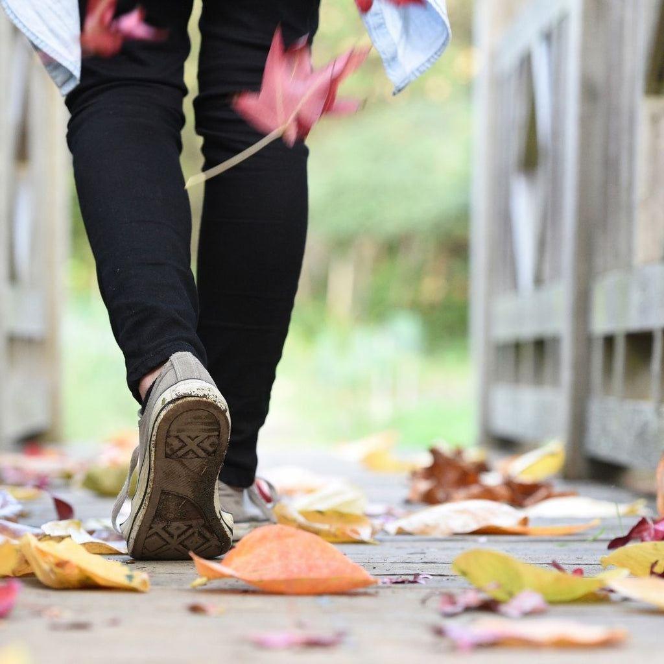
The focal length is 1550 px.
Where along the depth axis is the sneaker at (179, 468), counting from the camera, in centimeters?
155 centimeters
Compute the norm of the vector from the sneaker at (179, 468) to the shoelace at (124, 491). Use centimeters.
13 centimeters
From this vantage point, how far off is the shoelace at (124, 491), in centimeters?
166 centimeters
The point at (44, 554) and the point at (161, 135): how much farther off is the second one, in centimeters?
25 centimeters
